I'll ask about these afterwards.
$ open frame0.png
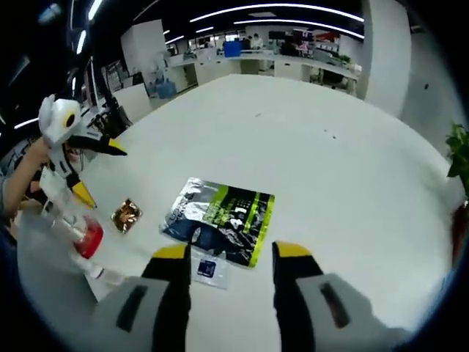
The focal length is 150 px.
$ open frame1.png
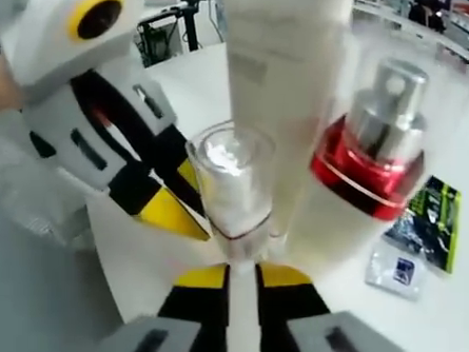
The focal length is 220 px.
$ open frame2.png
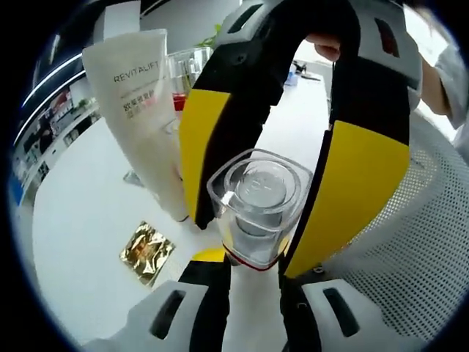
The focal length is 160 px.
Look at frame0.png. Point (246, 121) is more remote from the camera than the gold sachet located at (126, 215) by 167 mm.
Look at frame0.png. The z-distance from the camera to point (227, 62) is 2036 mm.
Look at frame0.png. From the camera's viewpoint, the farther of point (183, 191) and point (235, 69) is point (235, 69).
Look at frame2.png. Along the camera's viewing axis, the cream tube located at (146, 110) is 68 mm out.
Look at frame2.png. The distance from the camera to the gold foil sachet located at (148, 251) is 138 mm.
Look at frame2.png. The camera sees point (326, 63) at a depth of 1419 mm.
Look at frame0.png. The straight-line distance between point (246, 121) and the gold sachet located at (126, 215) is 369 mm.
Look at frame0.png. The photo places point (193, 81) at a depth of 3082 mm.
